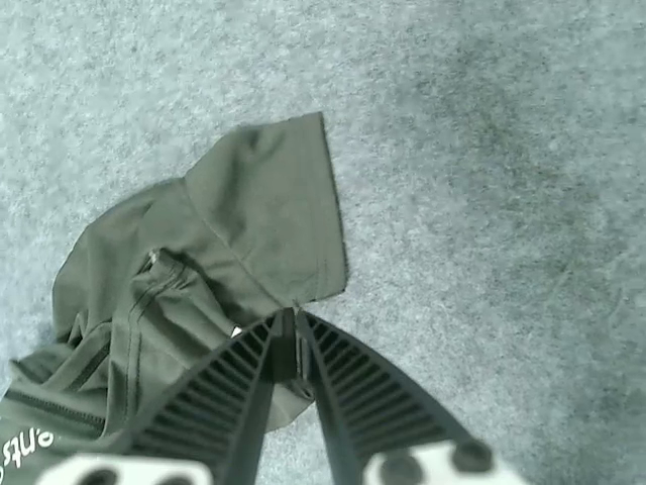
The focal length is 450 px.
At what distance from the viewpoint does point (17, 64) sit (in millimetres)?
334

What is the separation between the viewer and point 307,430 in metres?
0.290

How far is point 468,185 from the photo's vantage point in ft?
0.884

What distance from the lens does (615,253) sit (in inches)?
10.01

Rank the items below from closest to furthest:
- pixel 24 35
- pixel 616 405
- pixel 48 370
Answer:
pixel 616 405 → pixel 48 370 → pixel 24 35

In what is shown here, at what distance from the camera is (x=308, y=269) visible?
0.935 ft

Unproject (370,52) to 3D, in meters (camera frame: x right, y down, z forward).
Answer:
(0.031, -0.118, 0.281)

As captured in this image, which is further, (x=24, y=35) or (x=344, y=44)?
(x=24, y=35)

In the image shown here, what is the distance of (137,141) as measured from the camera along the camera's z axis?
0.315 m

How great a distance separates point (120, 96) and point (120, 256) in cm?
11.3

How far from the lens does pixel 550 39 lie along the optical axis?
0.854 ft

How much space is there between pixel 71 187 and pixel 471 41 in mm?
284

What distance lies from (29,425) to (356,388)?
283 mm

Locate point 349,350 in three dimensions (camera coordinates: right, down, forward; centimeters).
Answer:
(0.7, 2.5, 10.9)

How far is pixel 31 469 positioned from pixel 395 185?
28.3 centimetres

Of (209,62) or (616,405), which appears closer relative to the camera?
(616,405)

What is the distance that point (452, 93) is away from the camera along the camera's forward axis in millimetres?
271
